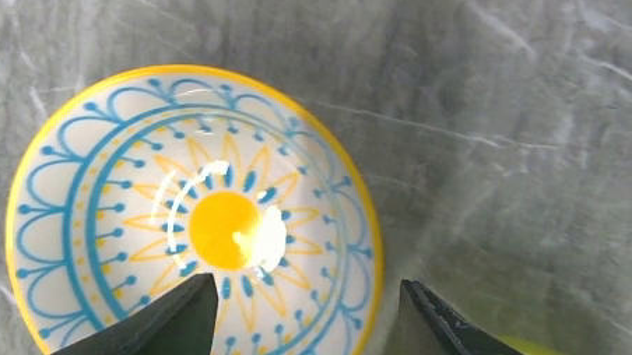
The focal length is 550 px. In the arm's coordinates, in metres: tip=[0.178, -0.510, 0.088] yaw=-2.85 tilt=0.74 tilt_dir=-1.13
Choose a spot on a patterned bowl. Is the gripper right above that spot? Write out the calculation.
Patterned bowl: pixel (172, 172)
Spot straight below the gripper: (331, 253)
Gap right in the image ≈ -0.062 m
Gap up in the image ≈ 0.028 m
Image right, in the arm's axes = (cos(yaw), sin(yaw)) = (cos(-2.85), sin(-2.85)) = (-0.958, -0.287)
Image up, in the arm's axes = (-sin(yaw), cos(yaw)) = (0.287, -0.958)
Move = gap right × image right + gap up × image up = -0.062 × (-0.958, -0.287) + 0.028 × (0.287, -0.958) = (0.067, -0.009) m
New position = tip + move = (0.178, -0.510) + (0.067, -0.009) = (0.245, -0.519) m
Length of the move = √(0.067² + (-0.009)²) = 0.068 m
Lined up (within 0.02 m)? 0.068 ≥ 0.02, so no
